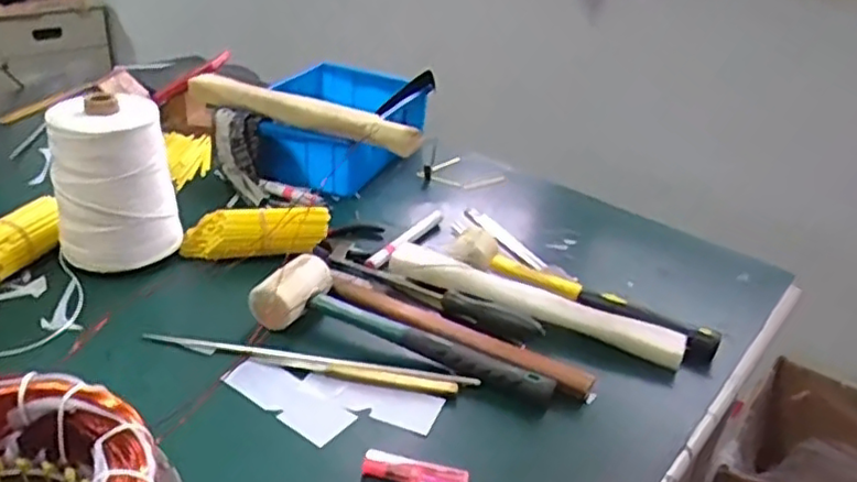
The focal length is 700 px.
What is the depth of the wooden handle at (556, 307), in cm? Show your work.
Edge pixels: (392, 255), (683, 354)
Actual size across the line of sight ≈ 30.2 cm
Apparent size = √((683 - 392)² + (354 - 255)²) = 307 px
Distance from the camera = focal length × actual size / apparent size = 700 × 30.2 / 307 = 68.9 cm
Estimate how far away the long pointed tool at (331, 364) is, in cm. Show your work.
Edge pixels: (142, 337), (477, 385)
Actual size across the line of sight ≈ 29.5 cm
Apparent size = √((477 - 142)² + (385 - 337)²) = 338 px
Distance from the camera = focal length × actual size / apparent size = 700 × 29.5 / 338 = 61.1 cm
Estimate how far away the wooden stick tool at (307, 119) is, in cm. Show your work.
Edge pixels: (188, 81), (421, 144)
Actual size across the line of sight ≈ 29.9 cm
Apparent size = √((421 - 188)² + (144 - 81)²) = 241 px
Distance from the camera = focal length × actual size / apparent size = 700 × 29.9 / 241 = 86.8 cm
